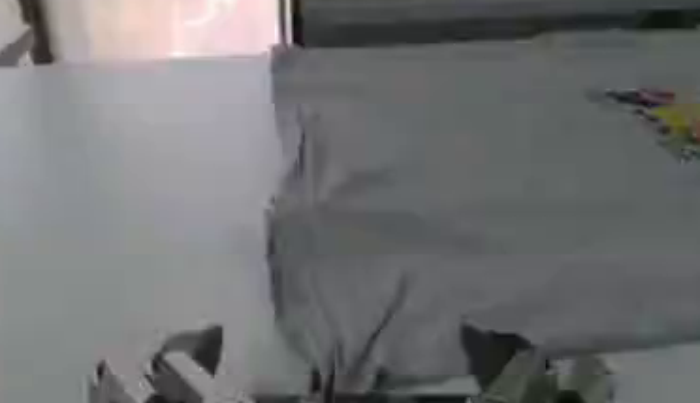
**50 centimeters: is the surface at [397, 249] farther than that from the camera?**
no

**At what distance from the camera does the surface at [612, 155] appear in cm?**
41.6 centimeters

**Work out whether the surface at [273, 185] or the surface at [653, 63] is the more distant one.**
the surface at [653, 63]

